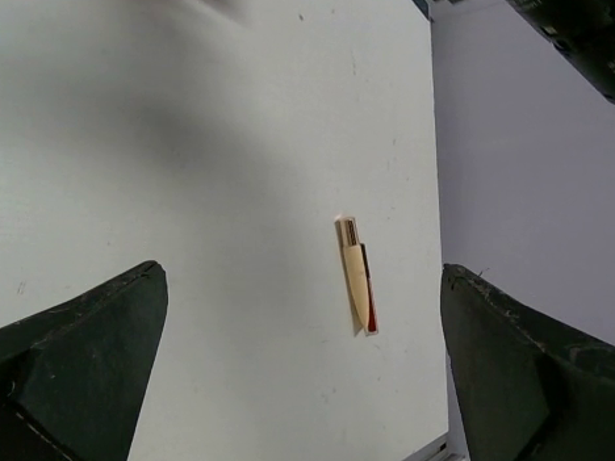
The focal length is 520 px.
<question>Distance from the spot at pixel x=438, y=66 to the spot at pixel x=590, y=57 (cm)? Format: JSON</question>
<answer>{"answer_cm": 69.2}</answer>
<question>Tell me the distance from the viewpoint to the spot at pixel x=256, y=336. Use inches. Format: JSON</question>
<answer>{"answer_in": 16.7}</answer>
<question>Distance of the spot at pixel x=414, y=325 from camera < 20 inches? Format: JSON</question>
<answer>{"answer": false}</answer>
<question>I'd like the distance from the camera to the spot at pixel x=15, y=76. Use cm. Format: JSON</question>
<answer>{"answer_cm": 27.3}</answer>
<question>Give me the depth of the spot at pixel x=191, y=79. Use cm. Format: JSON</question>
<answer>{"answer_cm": 38.2}</answer>
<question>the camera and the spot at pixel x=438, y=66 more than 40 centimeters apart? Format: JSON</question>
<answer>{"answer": true}</answer>
